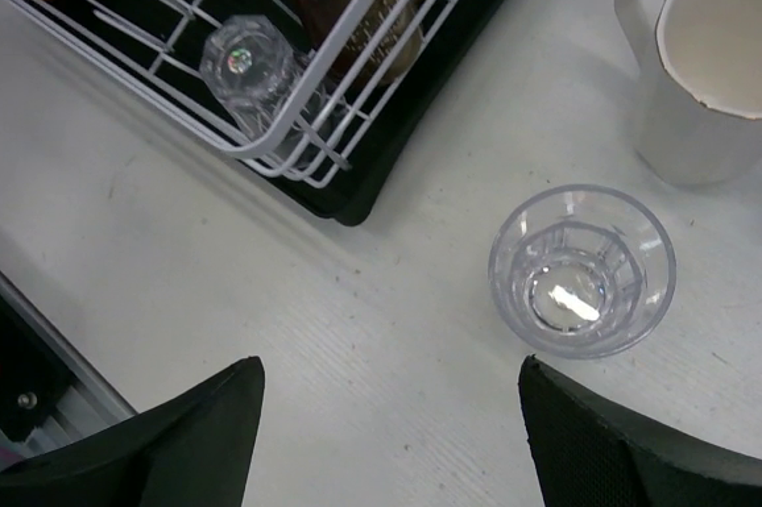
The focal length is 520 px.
Prompt: Which gripper side, left or right, should face the cream mug at pixel (720, 58) for a sideways push, as the camera sees it?
Response: right

Prompt: The cream mug at pixel (720, 58) gets reached by a sideways scan starting at the image centre if the scan goes which way, right or left?
Response: right

